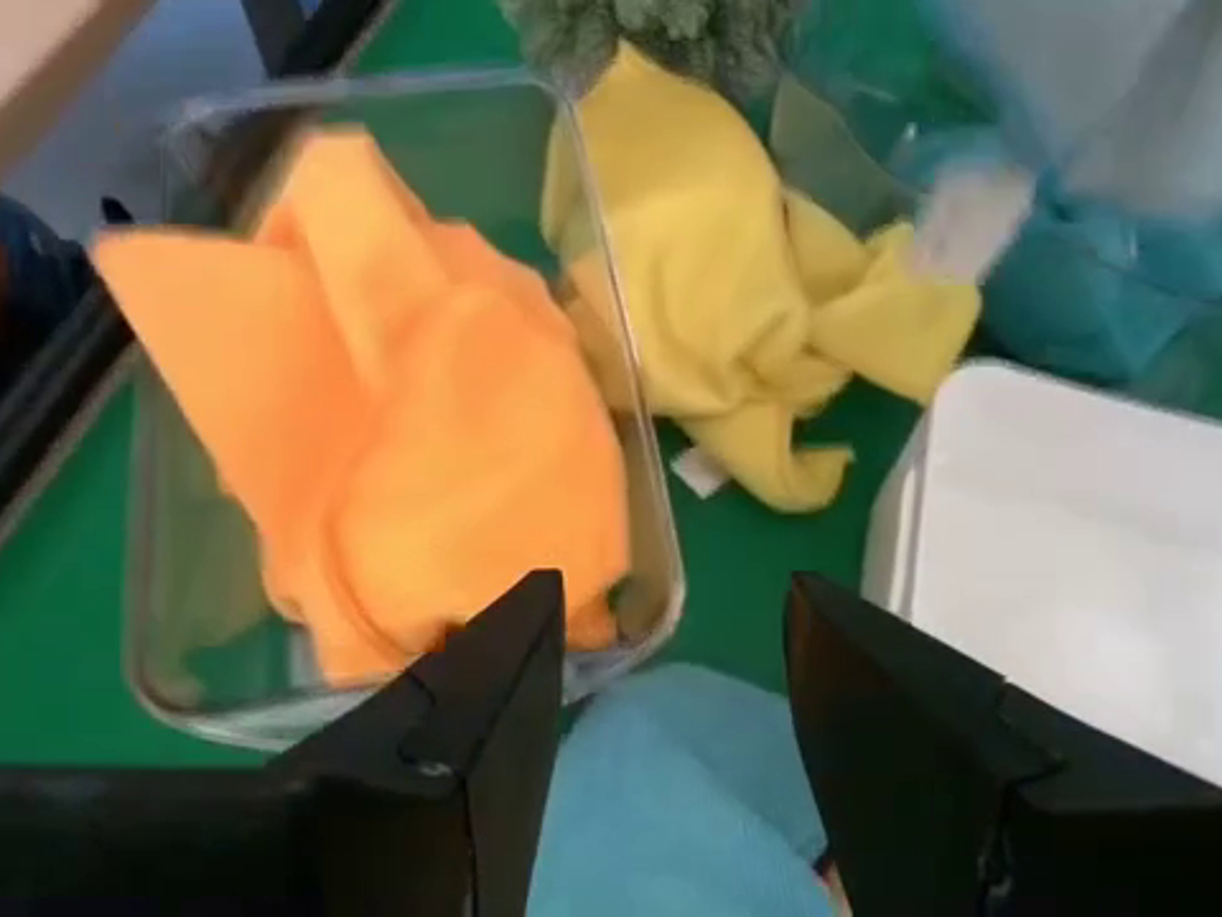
The small white tag at (x=978, y=205) is roughly 3.8 centimeters across.
Judging by eye, the small white tag at (x=978, y=205) is 33.5 centimeters from the camera.
When the orange towel at (x=360, y=345) and the yellow towel at (x=775, y=306) are compared by distance to the camera, the closer is the orange towel.
